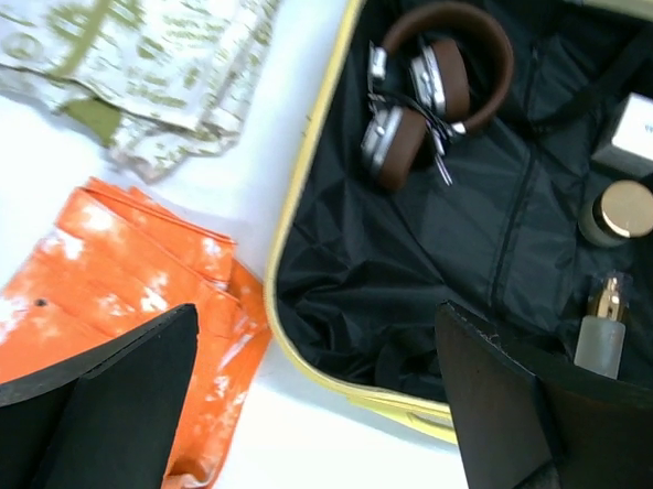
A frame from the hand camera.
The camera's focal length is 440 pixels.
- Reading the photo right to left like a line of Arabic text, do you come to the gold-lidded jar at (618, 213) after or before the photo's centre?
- Before.
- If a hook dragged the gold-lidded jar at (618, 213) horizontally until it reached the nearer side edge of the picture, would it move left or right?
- Right.
